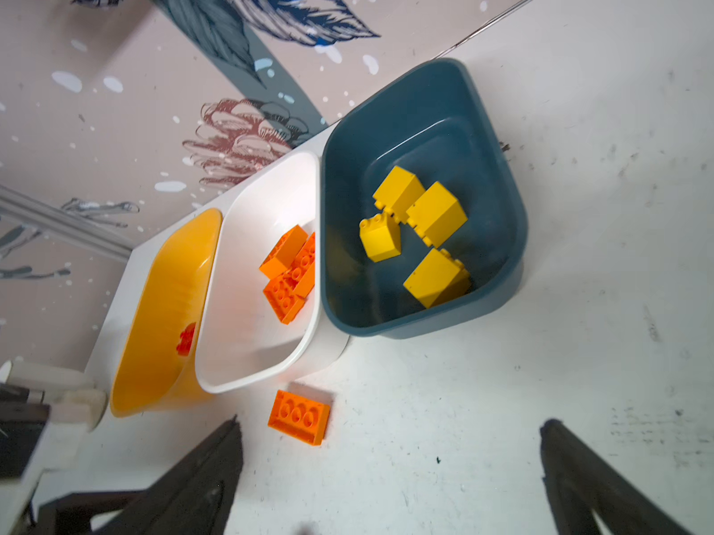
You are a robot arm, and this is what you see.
If the gripper needs to reach the orange brick seen at (299,415), does it go right or left from the camera's viewpoint?
A) right B) left
=> B) left
If this photo were flipped vertically, would the orange brick seen at (299,415) appear on the left or right side of the gripper?
A) left B) right
=> A) left
